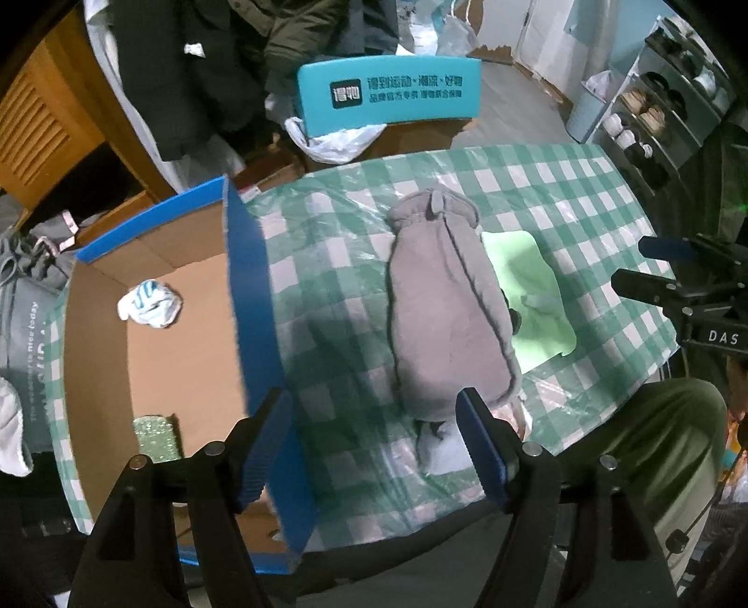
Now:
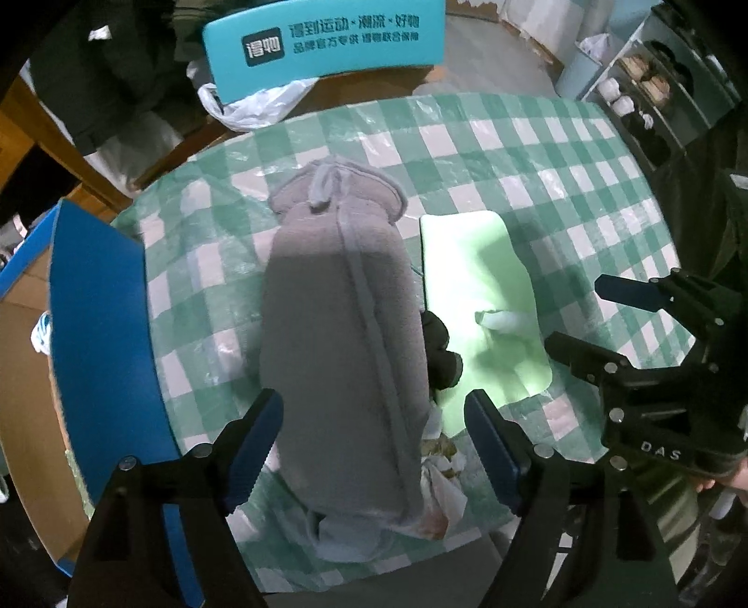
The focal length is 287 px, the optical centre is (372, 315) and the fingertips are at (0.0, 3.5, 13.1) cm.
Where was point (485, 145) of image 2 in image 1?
[518, 184]
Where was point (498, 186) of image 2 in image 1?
[529, 214]
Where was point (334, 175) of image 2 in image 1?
[442, 197]
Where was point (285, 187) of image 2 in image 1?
[404, 202]
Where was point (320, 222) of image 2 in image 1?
[434, 226]
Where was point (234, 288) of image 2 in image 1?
[359, 270]
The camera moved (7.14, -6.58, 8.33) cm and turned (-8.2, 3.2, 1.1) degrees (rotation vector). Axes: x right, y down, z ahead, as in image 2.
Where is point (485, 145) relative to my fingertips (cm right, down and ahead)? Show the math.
Same point in image 1: (518, 184)
Lens distortion: too large to triangulate
Depth ≈ 24.0 cm
Right of the camera ≈ 11.6 cm
Down from the camera ≈ -17.4 cm
Offset = (right, down, depth) - fingertips = (11.6, -17.4, 24.0) - (0.0, 3.5, 13.1) = (11.6, -20.9, 10.9) cm
If I closed now, would that point be between the fingertips? no
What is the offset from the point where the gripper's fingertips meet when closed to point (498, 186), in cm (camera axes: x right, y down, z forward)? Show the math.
Same point in image 1: (529, 214)
Lens distortion: too large to triangulate
Depth ≈ 24.0 cm
Right of the camera ≈ 12.3 cm
Down from the camera ≈ -12.5 cm
Offset = (right, down, depth) - fingertips = (12.3, -12.5, 24.0) - (0.0, 3.5, 13.1) = (12.3, -16.0, 10.9) cm
If I closed now, would that point be between the fingertips? no
